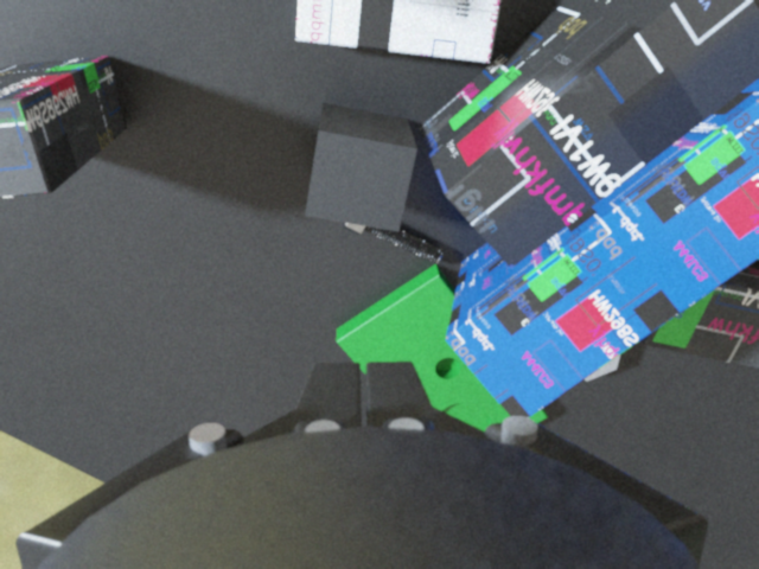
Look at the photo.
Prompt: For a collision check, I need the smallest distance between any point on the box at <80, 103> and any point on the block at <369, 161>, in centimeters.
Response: 8

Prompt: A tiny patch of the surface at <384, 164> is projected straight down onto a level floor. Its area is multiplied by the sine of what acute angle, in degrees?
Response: 90

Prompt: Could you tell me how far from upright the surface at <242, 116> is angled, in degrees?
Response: 90

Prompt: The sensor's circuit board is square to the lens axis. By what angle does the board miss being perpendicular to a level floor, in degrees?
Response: 63

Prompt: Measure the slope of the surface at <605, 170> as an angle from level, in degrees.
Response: 0

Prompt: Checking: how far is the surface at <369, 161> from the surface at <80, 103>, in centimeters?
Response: 10

